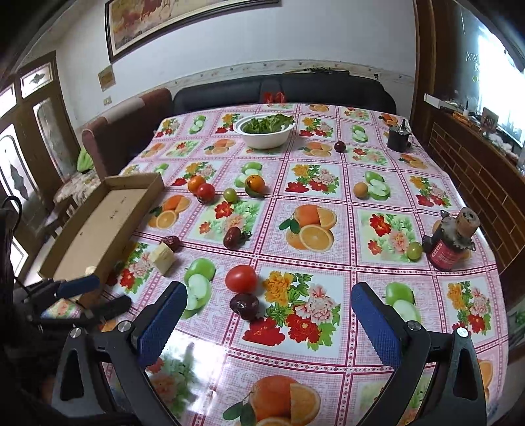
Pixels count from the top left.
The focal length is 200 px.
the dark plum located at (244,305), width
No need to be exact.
3cm
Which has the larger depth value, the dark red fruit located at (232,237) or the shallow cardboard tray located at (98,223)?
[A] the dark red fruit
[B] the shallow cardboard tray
B
